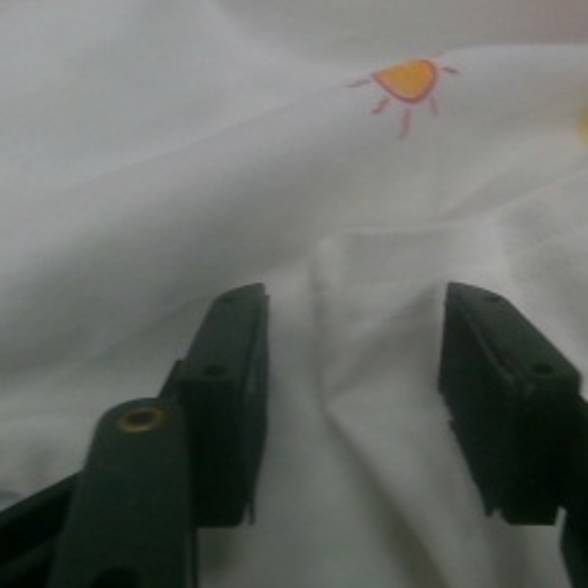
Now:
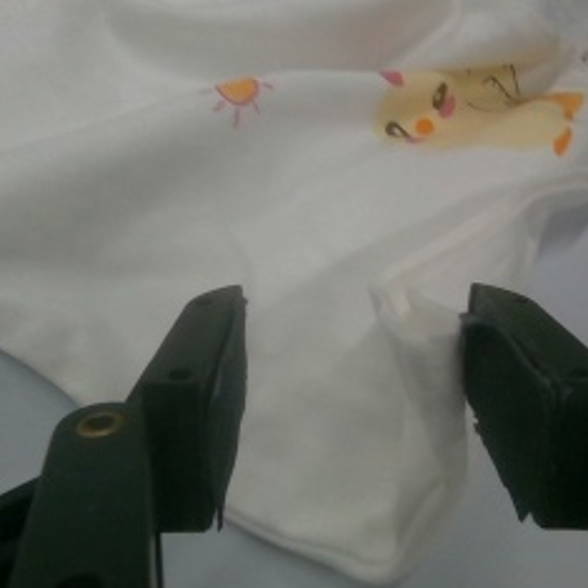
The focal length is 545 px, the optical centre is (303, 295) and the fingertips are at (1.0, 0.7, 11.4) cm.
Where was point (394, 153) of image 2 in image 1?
out of view
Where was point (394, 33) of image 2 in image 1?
out of view
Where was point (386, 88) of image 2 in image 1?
out of view
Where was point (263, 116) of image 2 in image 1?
[441, 118]
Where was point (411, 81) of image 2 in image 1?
out of view
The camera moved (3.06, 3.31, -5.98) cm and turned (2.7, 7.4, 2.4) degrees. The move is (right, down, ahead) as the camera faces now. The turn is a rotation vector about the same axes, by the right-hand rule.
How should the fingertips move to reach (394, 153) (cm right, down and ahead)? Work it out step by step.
Same point in image 1: out of view, so can't triangulate
Depth ≈ 21.9 cm
Right of the camera = (x − centre x) × depth / focal length = (394 − 303) × 21.9 / 545 = 3.7 cm
Down from the camera = (y − centre y) × depth / focal length = (153 − 295) × 21.9 / 545 = -5.7 cm
Offset = (right, down, depth) − fingertips = (3.7, -5.7, 21.9) − (1.0, 0.7, 11.4) = (2.7, -6.4, 10.5) cm
Between the fingers? no
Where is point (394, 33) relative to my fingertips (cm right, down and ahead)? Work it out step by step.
Same point in image 1: out of view, so can't triangulate
Depth ≈ 23.6 cm
Right of the camera = (x − centre x) × depth / focal length = (394 − 303) × 23.6 / 545 = 3.9 cm
Down from the camera = (y − centre y) × depth / focal length = (33 − 295) × 23.6 / 545 = -11.3 cm
Offset = (right, down, depth) − fingertips = (3.9, -11.3, 23.6) − (1.0, 0.7, 11.4) = (2.9, -12.0, 12.2) cm
Between the fingers? no
